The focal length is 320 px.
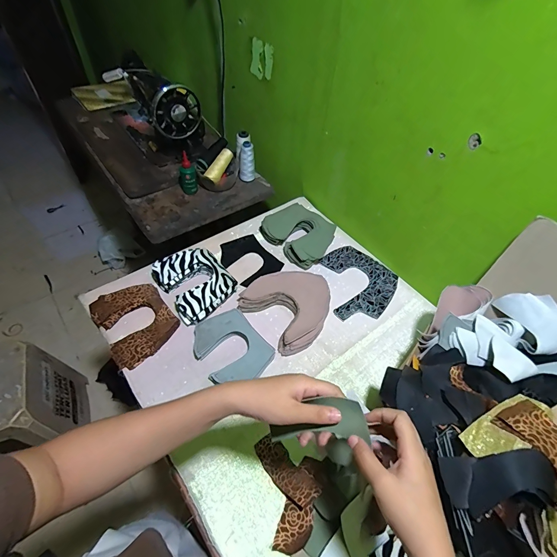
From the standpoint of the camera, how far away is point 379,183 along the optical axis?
2.286 feet

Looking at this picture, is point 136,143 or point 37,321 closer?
point 136,143

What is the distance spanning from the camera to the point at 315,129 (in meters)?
0.78

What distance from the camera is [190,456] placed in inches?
20.09

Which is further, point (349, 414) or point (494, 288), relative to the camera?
point (494, 288)

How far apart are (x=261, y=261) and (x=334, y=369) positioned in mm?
305

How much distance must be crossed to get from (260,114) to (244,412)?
86.0 cm

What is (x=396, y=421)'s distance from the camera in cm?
32.5

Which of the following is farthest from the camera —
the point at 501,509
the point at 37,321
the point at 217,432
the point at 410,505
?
the point at 37,321

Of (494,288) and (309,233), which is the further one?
(309,233)

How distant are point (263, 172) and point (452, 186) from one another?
0.62 meters

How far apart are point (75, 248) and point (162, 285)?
1277 millimetres

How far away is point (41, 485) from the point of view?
27.9 cm

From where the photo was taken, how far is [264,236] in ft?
2.64

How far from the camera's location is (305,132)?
819mm

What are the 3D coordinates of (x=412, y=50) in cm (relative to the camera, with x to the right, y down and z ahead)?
(21.8, -36.9, 52.3)

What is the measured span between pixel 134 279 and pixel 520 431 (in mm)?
713

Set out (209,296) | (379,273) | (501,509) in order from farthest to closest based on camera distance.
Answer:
(379,273) → (209,296) → (501,509)

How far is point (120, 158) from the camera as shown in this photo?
3.104 feet

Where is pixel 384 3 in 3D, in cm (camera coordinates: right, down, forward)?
(17.3, -44.9, 52.8)

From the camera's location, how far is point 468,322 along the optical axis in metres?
0.51

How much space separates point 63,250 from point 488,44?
1852 mm

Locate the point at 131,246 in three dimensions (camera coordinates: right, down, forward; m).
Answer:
(-0.695, -0.152, 1.529)
